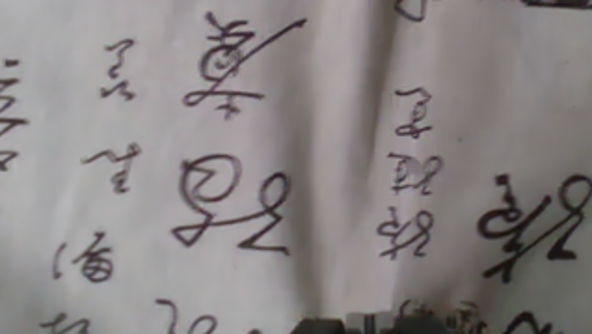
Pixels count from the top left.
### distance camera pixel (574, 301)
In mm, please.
287

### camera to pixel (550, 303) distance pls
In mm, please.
288

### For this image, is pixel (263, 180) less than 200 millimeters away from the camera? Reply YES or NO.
NO.

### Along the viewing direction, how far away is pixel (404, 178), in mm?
289

